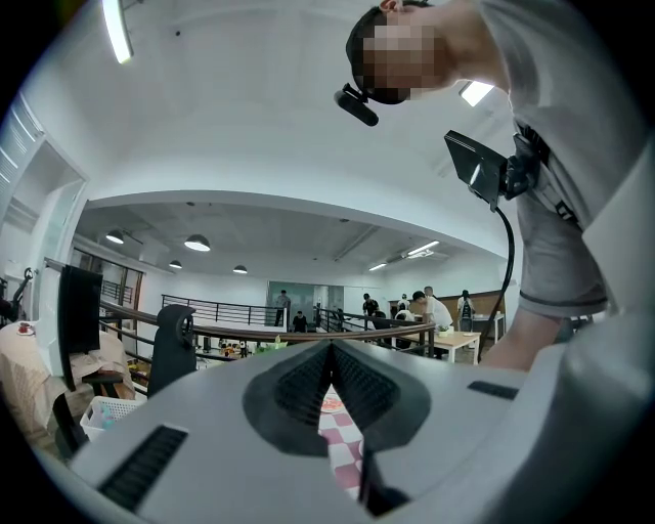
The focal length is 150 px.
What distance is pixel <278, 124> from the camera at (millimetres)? 1515 millimetres.
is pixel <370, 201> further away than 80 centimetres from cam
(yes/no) Yes.
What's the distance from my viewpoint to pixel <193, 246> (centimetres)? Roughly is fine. 242 centimetres.
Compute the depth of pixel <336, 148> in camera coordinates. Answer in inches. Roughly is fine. 64 inches.
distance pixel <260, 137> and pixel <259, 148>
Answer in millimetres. 213 millimetres.
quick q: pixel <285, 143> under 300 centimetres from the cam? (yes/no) Yes.
